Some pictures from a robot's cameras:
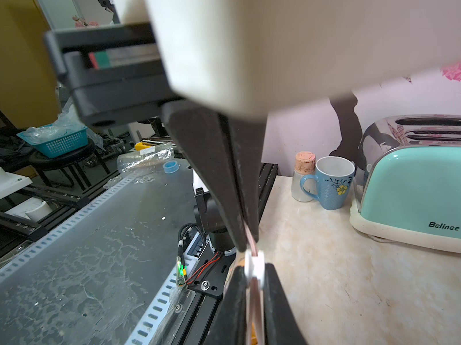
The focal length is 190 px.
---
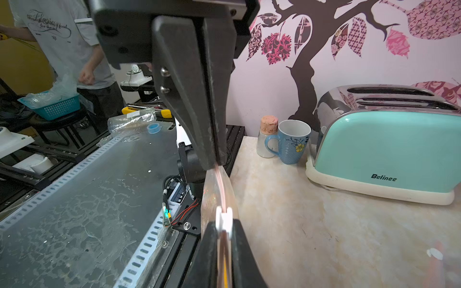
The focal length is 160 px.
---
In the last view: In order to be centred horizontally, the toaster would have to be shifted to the left.
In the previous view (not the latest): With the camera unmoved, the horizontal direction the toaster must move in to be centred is left.
